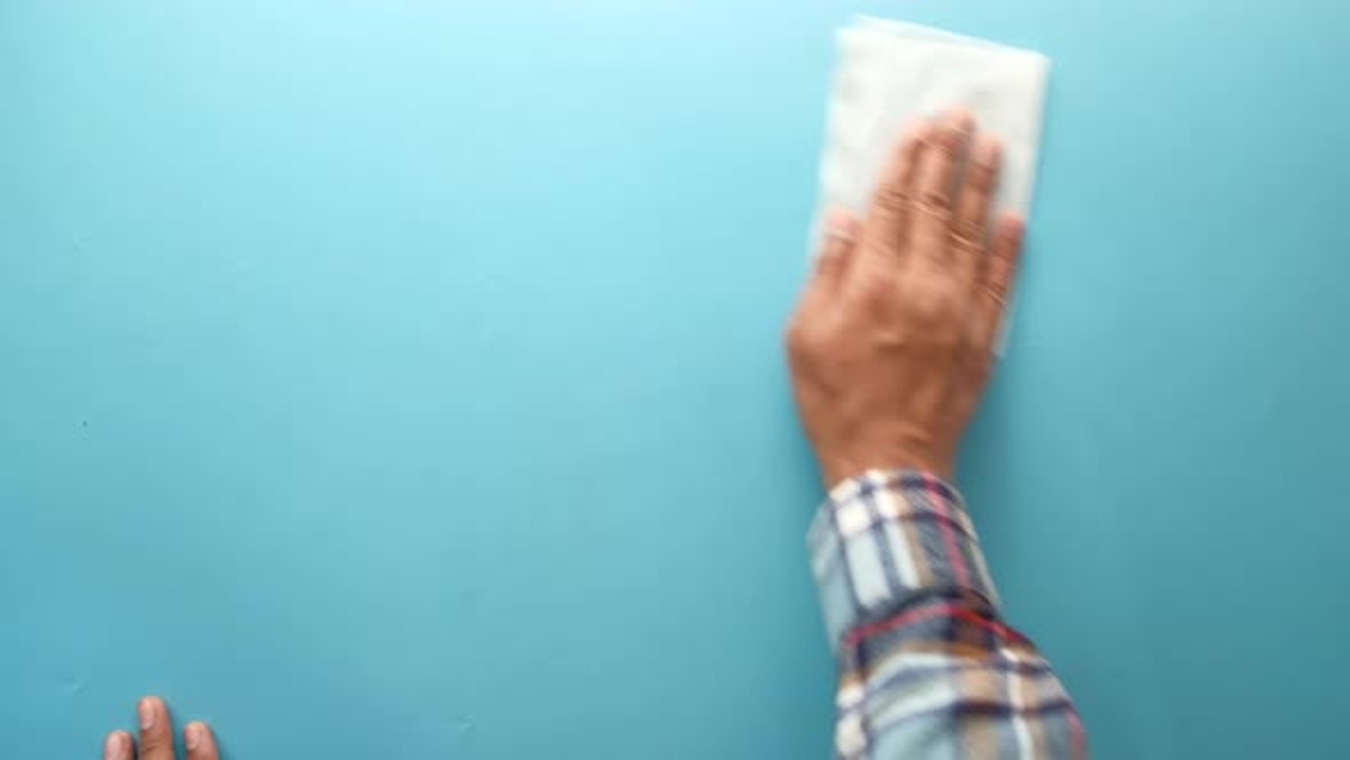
Q: So how far away from us is the folded cleaning cloth located at 920,90 in this picture?
Options: 24.6 centimetres | 40.1 centimetres | 65.3 centimetres | 106.4 centimetres
A: 65.3 centimetres
Q: So how far away from us is the shirt cuff in this picture?
Options: 32.7 centimetres | 60.9 centimetres | 211.5 centimetres | 113.5 centimetres
A: 60.9 centimetres
Q: What's the folded cleaning cloth located at 920,90's width?
Options: 10.6 centimetres | 90.4 centimetres | 44.2 centimetres | 21.6 centimetres
A: 10.6 centimetres
Q: I'm about to grab the shirt cuff. How wide is it?
Options: 14.0 centimetres | 8.2 centimetres
A: 8.2 centimetres
